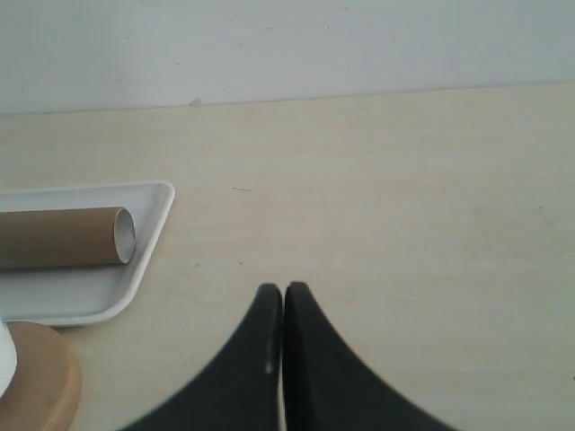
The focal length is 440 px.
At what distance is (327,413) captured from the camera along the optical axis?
0.063 meters

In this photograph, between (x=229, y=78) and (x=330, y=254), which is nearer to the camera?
(x=330, y=254)

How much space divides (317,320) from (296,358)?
0.042 feet

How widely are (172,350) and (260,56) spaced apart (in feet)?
1.464

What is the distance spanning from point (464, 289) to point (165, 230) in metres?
0.278

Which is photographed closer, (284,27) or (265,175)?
(265,175)

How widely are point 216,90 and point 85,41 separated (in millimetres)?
198

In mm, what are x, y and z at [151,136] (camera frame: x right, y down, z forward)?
(-189, -85, 623)

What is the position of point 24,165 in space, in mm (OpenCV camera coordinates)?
(-346, -42, 591)

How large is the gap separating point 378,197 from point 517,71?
1.083 feet

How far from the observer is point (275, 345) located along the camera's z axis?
3.41 inches

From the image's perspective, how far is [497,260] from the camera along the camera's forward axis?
359 mm

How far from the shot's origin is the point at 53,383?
0.938ft

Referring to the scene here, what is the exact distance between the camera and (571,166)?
0.453 metres

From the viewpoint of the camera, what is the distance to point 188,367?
309 millimetres

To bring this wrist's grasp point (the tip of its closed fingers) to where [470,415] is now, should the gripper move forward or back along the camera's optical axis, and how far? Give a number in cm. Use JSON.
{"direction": "forward", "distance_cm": 14.1}

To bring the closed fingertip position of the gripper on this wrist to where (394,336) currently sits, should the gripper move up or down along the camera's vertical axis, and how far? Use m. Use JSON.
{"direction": "down", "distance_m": 0.065}

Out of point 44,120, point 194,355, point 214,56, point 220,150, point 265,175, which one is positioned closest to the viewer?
point 194,355

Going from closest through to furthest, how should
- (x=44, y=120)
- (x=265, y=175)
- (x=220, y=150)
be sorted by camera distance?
(x=265, y=175) → (x=220, y=150) → (x=44, y=120)

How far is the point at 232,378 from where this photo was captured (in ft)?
0.240

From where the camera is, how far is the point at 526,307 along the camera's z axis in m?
0.318

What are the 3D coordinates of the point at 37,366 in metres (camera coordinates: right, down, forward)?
(-0.166, 0.113, 0.298)

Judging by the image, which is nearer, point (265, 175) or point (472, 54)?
point (265, 175)

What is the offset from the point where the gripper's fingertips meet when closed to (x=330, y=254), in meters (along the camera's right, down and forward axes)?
(0.039, 0.018, 0.265)

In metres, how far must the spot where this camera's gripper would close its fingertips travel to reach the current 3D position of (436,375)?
0.206

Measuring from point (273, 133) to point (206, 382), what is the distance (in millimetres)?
533

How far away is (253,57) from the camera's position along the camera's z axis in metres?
0.639
